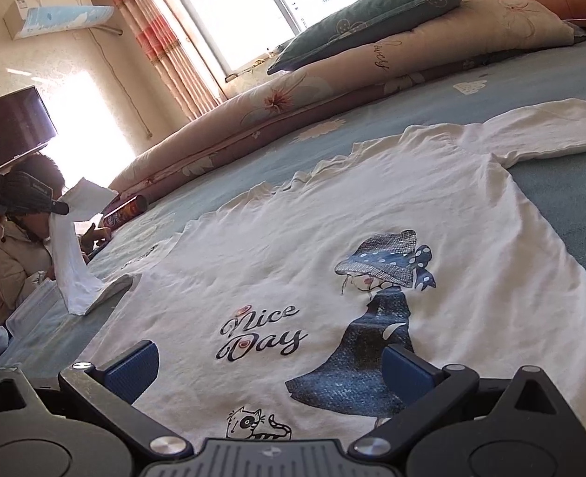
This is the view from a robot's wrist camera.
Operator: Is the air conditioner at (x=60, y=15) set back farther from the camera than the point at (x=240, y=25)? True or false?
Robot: false
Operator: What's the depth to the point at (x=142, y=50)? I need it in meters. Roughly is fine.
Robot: about 2.53m
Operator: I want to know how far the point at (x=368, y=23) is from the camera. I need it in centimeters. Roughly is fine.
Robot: about 87cm
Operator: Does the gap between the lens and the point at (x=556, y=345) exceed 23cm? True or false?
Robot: false
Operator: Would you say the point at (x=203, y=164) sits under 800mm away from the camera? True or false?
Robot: false
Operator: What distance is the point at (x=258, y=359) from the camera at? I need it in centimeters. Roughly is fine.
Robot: about 21cm
